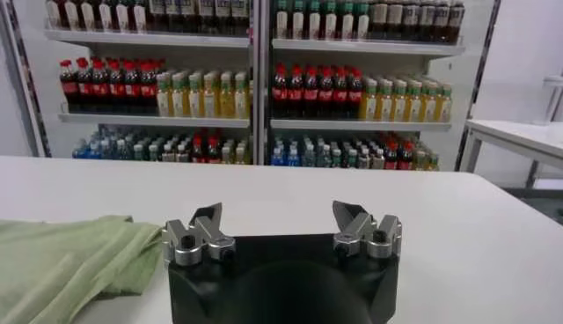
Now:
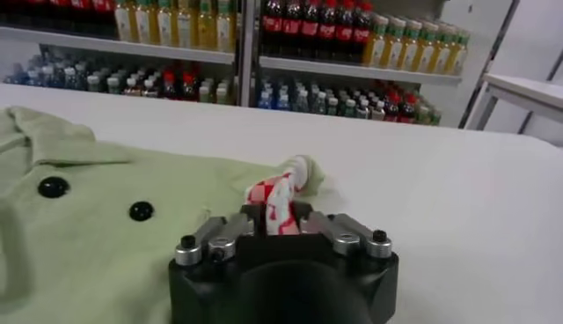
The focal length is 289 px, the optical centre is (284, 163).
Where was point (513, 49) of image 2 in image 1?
[506, 92]
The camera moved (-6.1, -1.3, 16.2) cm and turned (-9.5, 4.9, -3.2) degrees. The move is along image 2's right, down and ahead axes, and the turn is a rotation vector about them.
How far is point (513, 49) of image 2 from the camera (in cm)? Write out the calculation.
In image 1: (506, 92)
Lens distortion: small
Corrected for the turn = (506, 92) rotated by (9.5, -4.9, 3.2) degrees = (484, 57)
Disparity in x = 484 - 513 = -29 px
Pixels from centre = 484 - 284 = 200 px
Depth = (focal length * move right - pixels from centre * move ahead) / disparity = (289 * (-6.1) - 200 * 16.2) / (-29) = (-1762.9 - 3240) / (-29) = -5002.9 / (-29) = 172.5 cm
